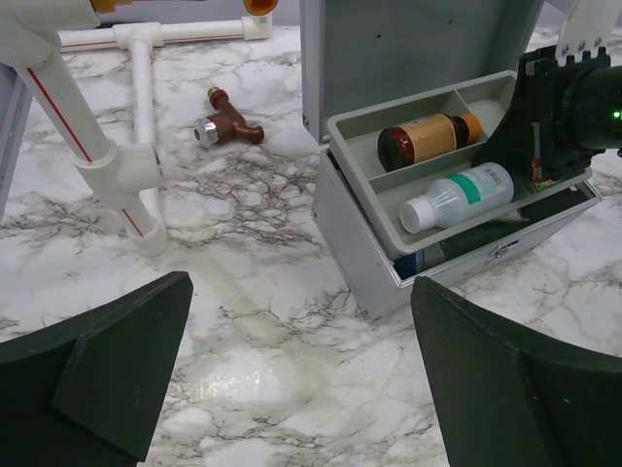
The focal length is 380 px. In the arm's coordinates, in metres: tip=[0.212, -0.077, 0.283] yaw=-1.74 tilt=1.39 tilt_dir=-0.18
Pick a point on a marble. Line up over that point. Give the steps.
Marble: pixel (286, 379)
Going straight down, the gripper lands at: (282, 387)
Offset right in the image ≈ 0.003 m
Offset up in the image ≈ 0.008 m
Image right, in the arm's axes = (cos(yaw), sin(yaw)) = (cos(-1.74), sin(-1.74)) = (-0.168, -0.986)
Image up, in the arm's axes = (-sin(yaw), cos(yaw)) = (0.986, -0.168)
Move = offset right × image right + offset up × image up = 0.003 × (-0.168, -0.986) + 0.008 × (0.986, -0.168) = (0.007, -0.004) m
New position = tip + move = (0.212, -0.077) + (0.007, -0.004) = (0.219, -0.081) m
Length of the move = √(0.007² + (-0.004)²) = 0.008 m
Lined up before the move (within 0.02 m)? 0.008 < 0.02, so yes
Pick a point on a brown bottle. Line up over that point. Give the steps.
Brown bottle: pixel (411, 143)
Going straight down, the gripper lands at: (282, 387)
Offset right in the image ≈ 0.104 m
Offset up in the image ≈ 0.183 m
Image right, in the arm's axes = (cos(yaw), sin(yaw)) = (cos(-1.74), sin(-1.74)) = (-0.168, -0.986)
Image up, in the arm's axes = (-sin(yaw), cos(yaw)) = (0.986, -0.168)
Move = offset right × image right + offset up × image up = 0.104 × (-0.168, -0.986) + 0.183 × (0.986, -0.168) = (0.163, -0.133) m
New position = tip + move = (0.212, -0.077) + (0.163, -0.133) = (0.375, -0.210) m
Length of the move = √(0.163² + (-0.133)²) = 0.210 m
Lined up before the move (within 0.02 m)? 0.210 ≥ 0.02, so no
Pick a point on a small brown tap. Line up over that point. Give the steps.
Small brown tap: pixel (224, 126)
Going straight down, the gripper lands at: (282, 387)
Offset right in the image ≈ -0.091 m
Offset up in the image ≈ 0.315 m
Image right, in the arm's axes = (cos(yaw), sin(yaw)) = (cos(-1.74), sin(-1.74)) = (-0.168, -0.986)
Image up, in the arm's axes = (-sin(yaw), cos(yaw)) = (0.986, -0.168)
Move = offset right × image right + offset up × image up = -0.091 × (-0.168, -0.986) + 0.315 × (0.986, -0.168) = (0.326, 0.037) m
New position = tip + move = (0.212, -0.077) + (0.326, 0.037) = (0.538, -0.040) m
Length of the move = √(0.326² + 0.037²) = 0.328 m
Lined up before the move (within 0.02 m)? 0.328 ≥ 0.02, so no
